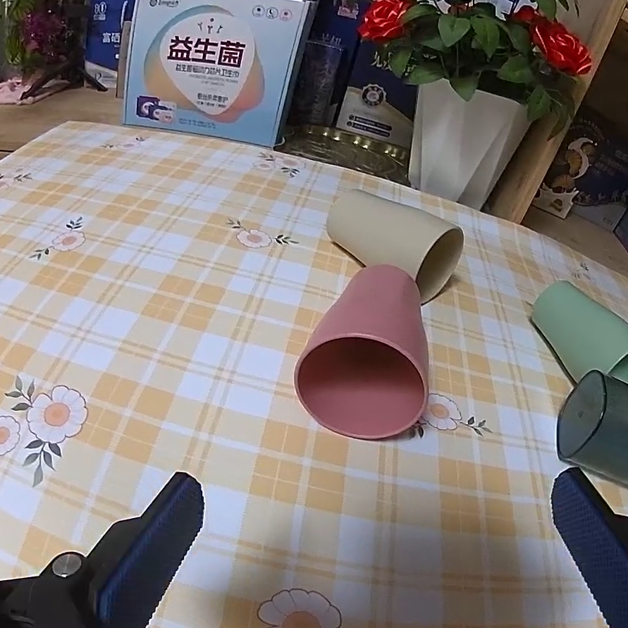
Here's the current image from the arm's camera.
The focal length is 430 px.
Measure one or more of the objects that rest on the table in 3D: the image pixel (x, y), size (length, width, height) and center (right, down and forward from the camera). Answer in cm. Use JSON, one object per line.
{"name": "pink cup", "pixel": [361, 373], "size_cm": [9.2, 6.9, 7.1], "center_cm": [2.6, 1.7, 25.3]}

